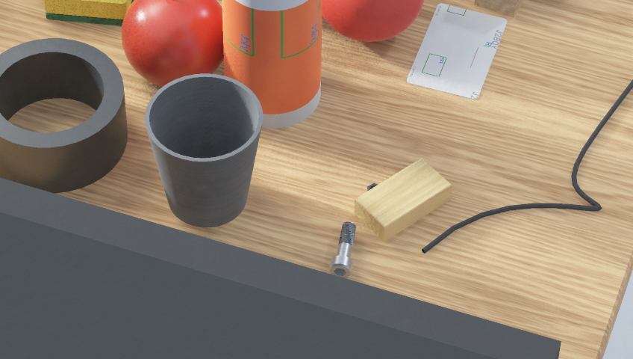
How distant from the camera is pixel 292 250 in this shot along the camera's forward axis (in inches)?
58.39

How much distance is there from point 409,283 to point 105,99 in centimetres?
24.6

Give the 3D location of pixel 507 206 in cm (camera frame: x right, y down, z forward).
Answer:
(13.2, 1.9, 150.5)

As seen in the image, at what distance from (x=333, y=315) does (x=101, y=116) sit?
19.79 inches

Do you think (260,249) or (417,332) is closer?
(417,332)

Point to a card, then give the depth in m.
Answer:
[457, 51], 1.605 m

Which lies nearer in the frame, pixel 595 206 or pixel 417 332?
pixel 417 332

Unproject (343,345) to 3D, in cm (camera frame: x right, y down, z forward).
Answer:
(1.3, 7.9, 104.5)

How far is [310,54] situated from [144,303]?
18.42 inches

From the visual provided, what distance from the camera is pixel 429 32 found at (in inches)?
63.66

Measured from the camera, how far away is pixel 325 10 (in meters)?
1.582

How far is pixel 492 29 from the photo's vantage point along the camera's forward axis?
1.620 m

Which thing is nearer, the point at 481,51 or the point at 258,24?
the point at 258,24

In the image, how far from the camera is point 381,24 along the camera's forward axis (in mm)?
1568

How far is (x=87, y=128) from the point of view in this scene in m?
1.489

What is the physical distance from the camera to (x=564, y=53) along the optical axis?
1.606 metres

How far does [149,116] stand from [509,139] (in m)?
0.268

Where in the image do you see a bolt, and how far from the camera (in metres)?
(344,252), 1.466 metres

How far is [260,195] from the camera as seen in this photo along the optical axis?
1.514m
